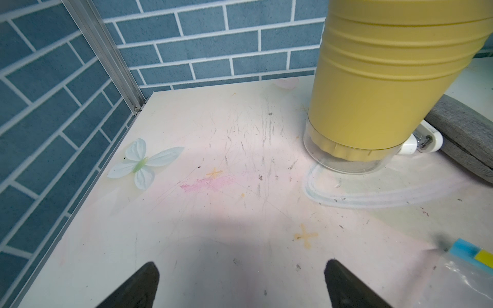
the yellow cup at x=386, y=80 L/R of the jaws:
Right.
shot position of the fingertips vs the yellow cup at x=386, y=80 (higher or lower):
Lower.
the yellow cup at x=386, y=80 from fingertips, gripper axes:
4.2 inches right, 3.3 inches up, 3.0 inches forward.
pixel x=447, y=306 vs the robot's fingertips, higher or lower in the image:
Lower.
